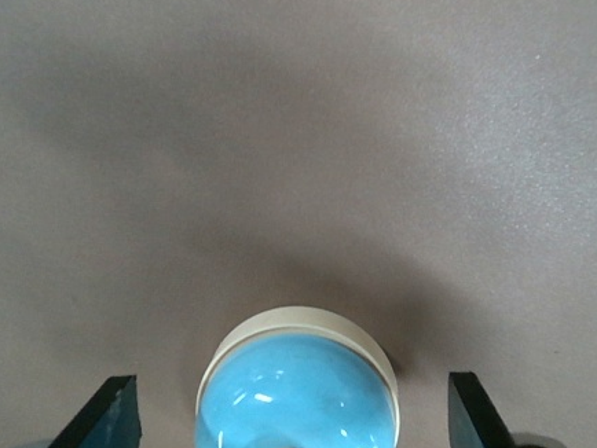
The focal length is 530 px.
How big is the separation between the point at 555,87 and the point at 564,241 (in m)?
0.046

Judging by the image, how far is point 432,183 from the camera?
159mm

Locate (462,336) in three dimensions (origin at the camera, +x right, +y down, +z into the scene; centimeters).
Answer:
(5.2, 3.5, 16.8)

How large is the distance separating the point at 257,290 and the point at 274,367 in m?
0.032

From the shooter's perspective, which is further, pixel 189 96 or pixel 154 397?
pixel 154 397

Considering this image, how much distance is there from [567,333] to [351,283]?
69mm

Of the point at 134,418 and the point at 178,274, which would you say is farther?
the point at 178,274

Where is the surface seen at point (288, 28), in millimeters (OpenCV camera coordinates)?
(-3, -58, 154)

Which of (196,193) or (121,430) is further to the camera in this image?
(196,193)

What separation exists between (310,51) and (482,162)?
0.061 m

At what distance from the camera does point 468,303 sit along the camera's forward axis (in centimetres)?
16.5

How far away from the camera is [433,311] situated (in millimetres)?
167

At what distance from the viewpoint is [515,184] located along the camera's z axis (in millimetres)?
156

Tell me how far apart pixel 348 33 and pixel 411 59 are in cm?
2.0

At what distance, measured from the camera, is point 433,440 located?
17.7 centimetres

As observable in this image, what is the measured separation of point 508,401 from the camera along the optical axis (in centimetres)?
17.1

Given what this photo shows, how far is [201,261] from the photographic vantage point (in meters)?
0.172

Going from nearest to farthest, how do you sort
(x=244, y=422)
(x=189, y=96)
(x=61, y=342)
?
1. (x=244, y=422)
2. (x=189, y=96)
3. (x=61, y=342)

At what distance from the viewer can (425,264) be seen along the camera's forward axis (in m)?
0.164

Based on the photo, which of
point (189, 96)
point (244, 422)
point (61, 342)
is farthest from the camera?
point (61, 342)

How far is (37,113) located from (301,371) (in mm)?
113

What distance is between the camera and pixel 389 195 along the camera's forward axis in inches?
6.33

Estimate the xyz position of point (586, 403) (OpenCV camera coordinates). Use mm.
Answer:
(92, 58, 168)
